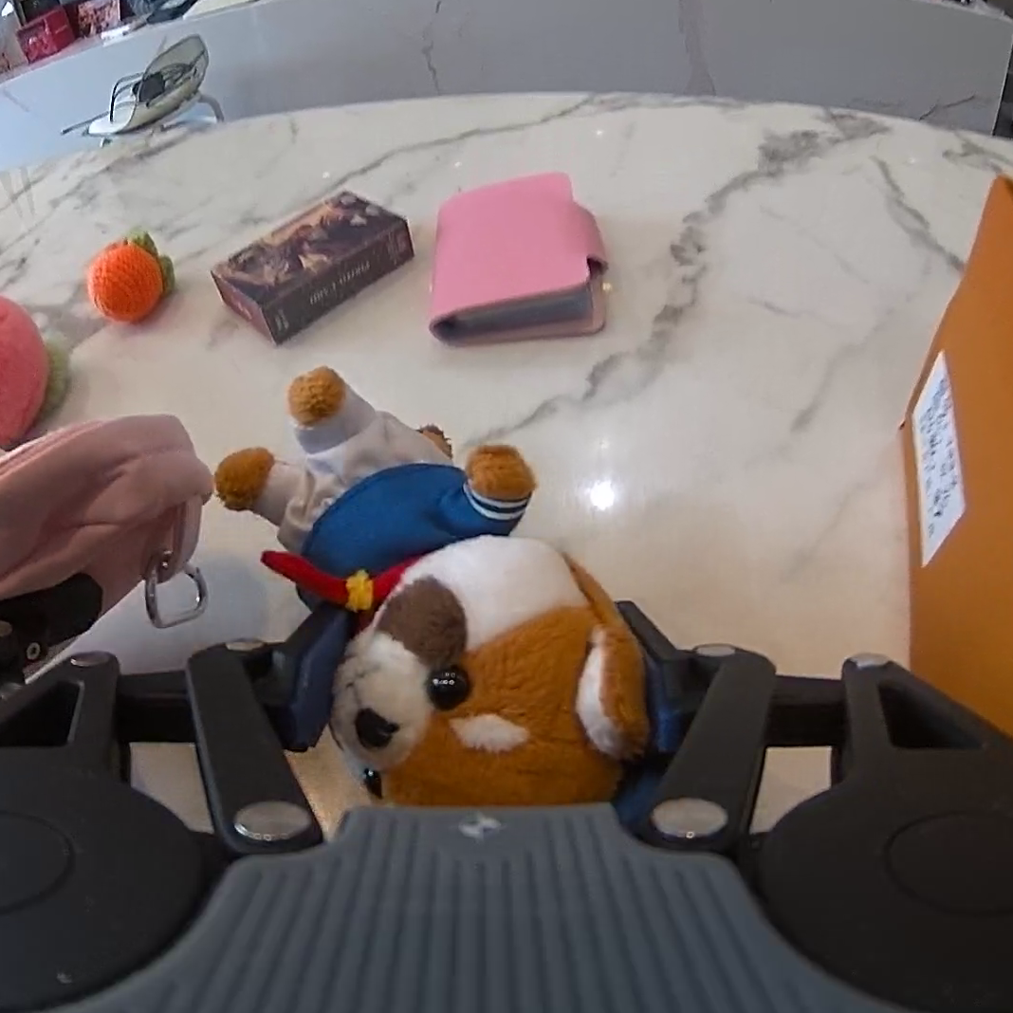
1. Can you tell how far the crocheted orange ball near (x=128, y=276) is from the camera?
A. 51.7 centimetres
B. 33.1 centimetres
B.
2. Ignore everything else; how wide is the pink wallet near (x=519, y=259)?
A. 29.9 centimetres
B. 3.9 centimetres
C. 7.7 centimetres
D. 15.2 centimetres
C.
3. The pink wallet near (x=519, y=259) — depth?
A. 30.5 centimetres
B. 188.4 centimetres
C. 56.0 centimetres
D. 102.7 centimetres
A.
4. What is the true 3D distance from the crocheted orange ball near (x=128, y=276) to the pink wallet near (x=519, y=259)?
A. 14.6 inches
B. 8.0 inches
B.
